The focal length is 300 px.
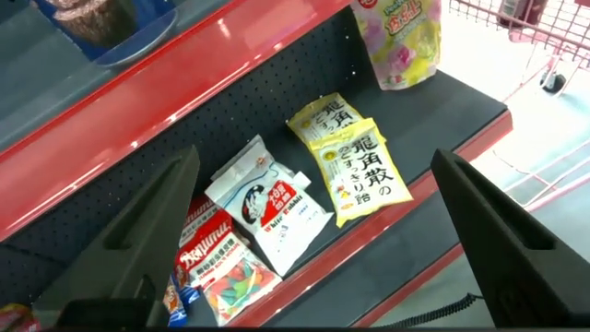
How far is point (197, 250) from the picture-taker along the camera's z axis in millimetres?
541

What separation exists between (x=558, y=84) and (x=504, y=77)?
0.574 feet

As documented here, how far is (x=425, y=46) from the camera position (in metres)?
0.595

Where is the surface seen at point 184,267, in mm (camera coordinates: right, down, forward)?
(-195, 168, 544)

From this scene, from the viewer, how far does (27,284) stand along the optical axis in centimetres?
60.9

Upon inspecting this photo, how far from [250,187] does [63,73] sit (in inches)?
15.13

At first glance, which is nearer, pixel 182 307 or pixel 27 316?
pixel 182 307

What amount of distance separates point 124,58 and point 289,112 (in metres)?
0.500

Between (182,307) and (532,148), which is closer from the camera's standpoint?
(182,307)

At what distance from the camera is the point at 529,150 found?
974 millimetres

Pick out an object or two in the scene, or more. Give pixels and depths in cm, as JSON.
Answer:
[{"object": "pink-yellow pouch", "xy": [404, 41], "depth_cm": 57.9}]

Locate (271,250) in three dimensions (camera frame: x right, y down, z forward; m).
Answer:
(-0.039, 0.131, 0.521)

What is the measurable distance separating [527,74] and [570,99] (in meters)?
0.157

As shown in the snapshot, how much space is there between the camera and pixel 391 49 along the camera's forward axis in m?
0.585

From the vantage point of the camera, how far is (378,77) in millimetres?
635

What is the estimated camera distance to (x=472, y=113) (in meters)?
0.562

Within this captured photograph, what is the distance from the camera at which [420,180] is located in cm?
52.5

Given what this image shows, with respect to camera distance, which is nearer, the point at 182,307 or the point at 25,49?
the point at 25,49
